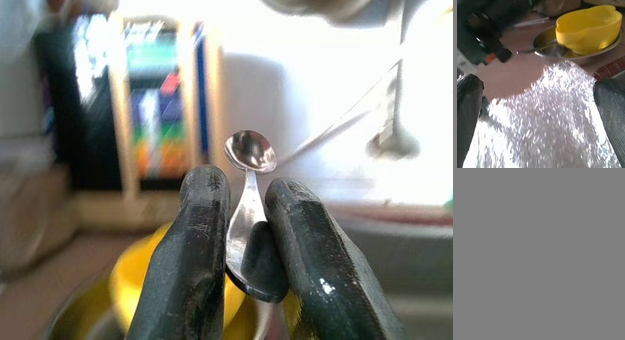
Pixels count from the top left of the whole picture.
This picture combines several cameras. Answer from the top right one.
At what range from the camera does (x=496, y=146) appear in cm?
17.4

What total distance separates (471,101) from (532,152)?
0.099 meters

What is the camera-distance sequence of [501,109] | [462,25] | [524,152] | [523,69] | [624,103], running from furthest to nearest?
[523,69] → [501,109] → [524,152] → [462,25] → [624,103]

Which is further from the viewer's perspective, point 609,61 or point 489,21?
point 609,61

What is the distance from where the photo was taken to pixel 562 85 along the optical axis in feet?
0.682

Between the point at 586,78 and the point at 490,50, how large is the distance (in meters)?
0.112

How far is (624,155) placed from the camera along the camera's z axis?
71mm

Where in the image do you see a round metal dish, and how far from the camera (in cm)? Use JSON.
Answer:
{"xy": [554, 52], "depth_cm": 30.5}

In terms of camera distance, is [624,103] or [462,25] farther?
[462,25]

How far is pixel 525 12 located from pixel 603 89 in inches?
4.52

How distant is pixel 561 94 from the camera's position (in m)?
0.199

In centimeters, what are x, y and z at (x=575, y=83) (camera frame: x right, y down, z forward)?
(4.0, -0.1, 20.2)

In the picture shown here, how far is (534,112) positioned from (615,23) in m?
0.187

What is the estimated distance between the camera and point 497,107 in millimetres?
222

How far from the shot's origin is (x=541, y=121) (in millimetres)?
180

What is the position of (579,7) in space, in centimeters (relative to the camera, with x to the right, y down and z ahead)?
(11.0, -21.9, 47.8)

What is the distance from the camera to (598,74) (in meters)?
0.261

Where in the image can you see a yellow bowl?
(588, 26)

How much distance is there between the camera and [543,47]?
0.318 meters
